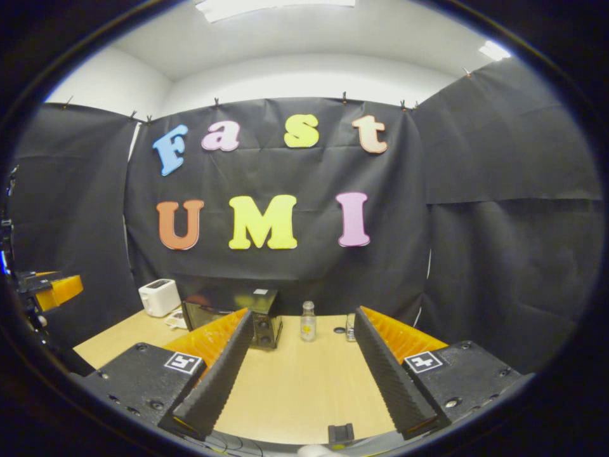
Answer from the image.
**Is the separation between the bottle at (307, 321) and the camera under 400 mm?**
no

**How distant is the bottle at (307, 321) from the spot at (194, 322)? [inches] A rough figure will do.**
roughly 17 in

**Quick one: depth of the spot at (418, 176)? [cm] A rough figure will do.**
roughly 103 cm

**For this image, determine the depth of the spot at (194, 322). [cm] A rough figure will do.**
roughly 59 cm

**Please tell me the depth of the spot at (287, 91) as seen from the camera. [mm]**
roughly 1131 mm

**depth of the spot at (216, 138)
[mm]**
roughly 1023 mm

